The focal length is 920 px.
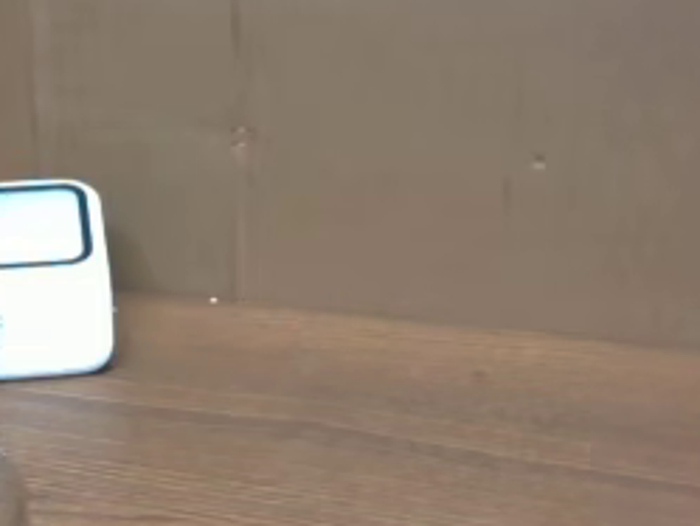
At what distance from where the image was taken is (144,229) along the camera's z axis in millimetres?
648

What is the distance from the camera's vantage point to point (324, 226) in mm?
627

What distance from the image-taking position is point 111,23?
0.599 m

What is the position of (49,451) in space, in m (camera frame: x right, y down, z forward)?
(-0.157, 0.098, 0.456)

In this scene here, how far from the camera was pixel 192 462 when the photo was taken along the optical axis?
0.458 m

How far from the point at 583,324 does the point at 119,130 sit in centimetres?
33.8

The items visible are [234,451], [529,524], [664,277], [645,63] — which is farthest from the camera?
[664,277]

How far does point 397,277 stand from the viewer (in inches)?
24.88

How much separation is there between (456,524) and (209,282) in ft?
0.963

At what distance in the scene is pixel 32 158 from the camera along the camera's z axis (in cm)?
64.1

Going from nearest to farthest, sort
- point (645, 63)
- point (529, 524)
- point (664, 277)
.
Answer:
point (529, 524), point (645, 63), point (664, 277)

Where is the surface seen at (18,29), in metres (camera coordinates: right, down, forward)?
(-0.226, -0.159, 0.609)

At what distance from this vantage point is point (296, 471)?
0.458m

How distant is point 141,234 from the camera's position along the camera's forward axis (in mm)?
649

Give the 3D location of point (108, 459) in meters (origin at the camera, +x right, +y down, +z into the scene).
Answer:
(-0.125, 0.102, 0.455)

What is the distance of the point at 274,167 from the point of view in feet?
2.027

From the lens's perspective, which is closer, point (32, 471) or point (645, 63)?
point (32, 471)

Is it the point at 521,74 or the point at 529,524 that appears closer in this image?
the point at 529,524

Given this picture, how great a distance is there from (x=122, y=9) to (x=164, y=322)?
0.208 meters

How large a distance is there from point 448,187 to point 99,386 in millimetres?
255

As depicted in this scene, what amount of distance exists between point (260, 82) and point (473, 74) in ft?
0.438

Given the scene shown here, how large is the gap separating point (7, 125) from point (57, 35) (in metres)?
0.078
